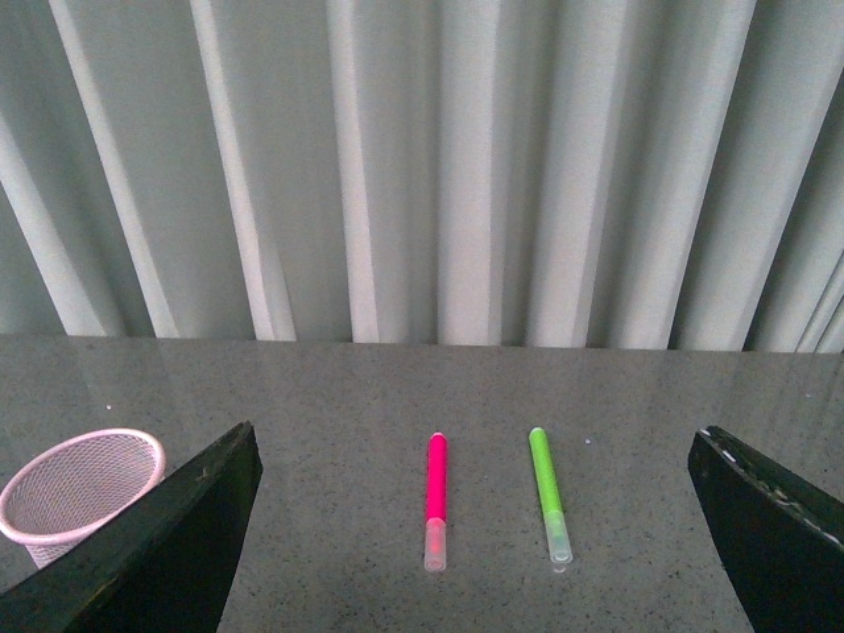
Operator: Based on the wrist camera image, which vertical direction must the end effector shift to point directly at the pink pen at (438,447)?
Robot: Down.
Operator: How much farther forward along the approach axis is the pink pen than the fingertips?
Robot: 0.275m.
